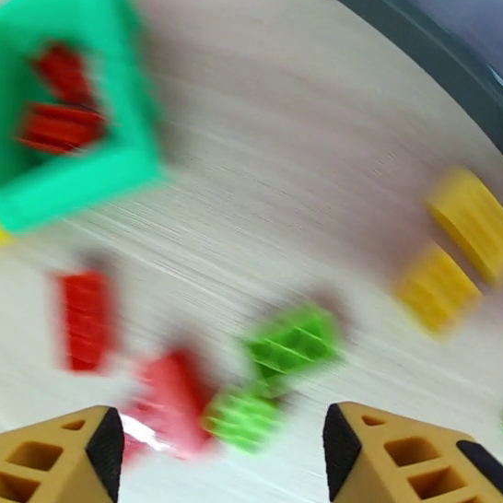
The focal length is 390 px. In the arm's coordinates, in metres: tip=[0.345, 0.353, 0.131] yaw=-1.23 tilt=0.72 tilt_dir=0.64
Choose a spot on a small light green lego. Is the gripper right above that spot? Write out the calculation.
Small light green lego: pixel (242, 418)
Spot straight below the gripper: (275, 369)
Gap right in the image: about -0.017 m
Gap up in the image: about -0.028 m
Image right, in the arm's axes = (cos(yaw), sin(yaw)) = (cos(-1.23), sin(-1.23)) = (0.334, -0.942)
Image up, in the arm's axes = (-sin(yaw), cos(yaw)) = (0.942, 0.334)
Move = gap right * image right + gap up * image up = -0.017 * (0.334, -0.942) + (-0.028) * (0.942, 0.334) = (-0.032, 0.007) m
Goal = tip + move = (0.345, 0.353) + (-0.032, 0.007) = (0.313, 0.360) m
Distance to move = sqrt((-0.032)^2 + 0.007^2) = 0.033 m
Lined up (within 0.02 m)? 0.033 >= 0.02, so no
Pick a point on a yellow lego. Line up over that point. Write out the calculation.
Yellow lego: pixel (464, 208)
Spot straight below the gripper: (275, 369)
Gap right in the image: about 0.107 m
Gap up in the image: about 0.078 m
Image right, in the arm's axes = (cos(yaw), sin(yaw)) = (cos(-1.23), sin(-1.23)) = (0.334, -0.942)
Image up, in the arm's axes = (-sin(yaw), cos(yaw)) = (0.942, 0.334)
Move = gap right * image right + gap up * image up = 0.107 * (0.334, -0.942) + 0.078 * (0.942, 0.334) = (0.109, -0.075) m
Goal = tip + move = (0.345, 0.353) + (0.109, -0.075) = (0.454, 0.278) m
Distance to move = sqrt(0.109^2 + (-0.075)^2) = 0.132 m
Lined up before the move (within 0.02 m)? 0.132 >= 0.02, so no
